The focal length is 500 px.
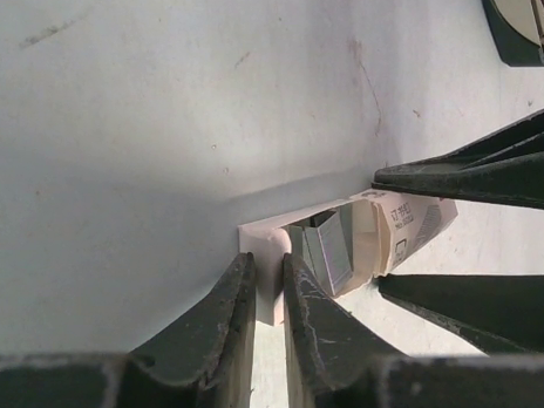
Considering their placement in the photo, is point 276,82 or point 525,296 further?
point 525,296

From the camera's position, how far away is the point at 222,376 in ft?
0.213

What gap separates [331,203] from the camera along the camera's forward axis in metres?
0.180

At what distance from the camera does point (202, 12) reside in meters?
0.139

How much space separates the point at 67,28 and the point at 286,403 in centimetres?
13.7

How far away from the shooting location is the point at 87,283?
11.9cm

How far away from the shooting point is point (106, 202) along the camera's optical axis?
0.396 ft

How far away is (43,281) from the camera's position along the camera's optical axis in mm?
111

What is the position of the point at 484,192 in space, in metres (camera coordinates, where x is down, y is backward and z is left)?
(-0.004, -0.162, -0.069)

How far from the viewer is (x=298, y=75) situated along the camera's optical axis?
0.171 meters

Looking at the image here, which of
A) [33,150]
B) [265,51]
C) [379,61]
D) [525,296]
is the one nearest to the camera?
[33,150]

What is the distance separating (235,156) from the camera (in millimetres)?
152

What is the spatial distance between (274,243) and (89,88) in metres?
0.066

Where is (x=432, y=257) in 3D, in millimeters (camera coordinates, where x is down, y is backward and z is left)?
(28, -261, -83)

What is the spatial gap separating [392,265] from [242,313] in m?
0.099

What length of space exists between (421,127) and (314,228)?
0.353 ft

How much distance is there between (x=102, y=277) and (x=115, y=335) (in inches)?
0.61

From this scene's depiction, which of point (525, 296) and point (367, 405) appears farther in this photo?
point (525, 296)

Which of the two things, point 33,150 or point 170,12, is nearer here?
point 33,150

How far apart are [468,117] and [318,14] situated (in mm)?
144

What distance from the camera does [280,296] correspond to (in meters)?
0.153

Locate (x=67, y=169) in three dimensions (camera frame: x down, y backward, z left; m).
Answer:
(-0.008, -0.113, 0.046)

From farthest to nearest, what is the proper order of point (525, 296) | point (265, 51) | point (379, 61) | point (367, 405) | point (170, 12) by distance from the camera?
point (379, 61) → point (525, 296) → point (265, 51) → point (170, 12) → point (367, 405)
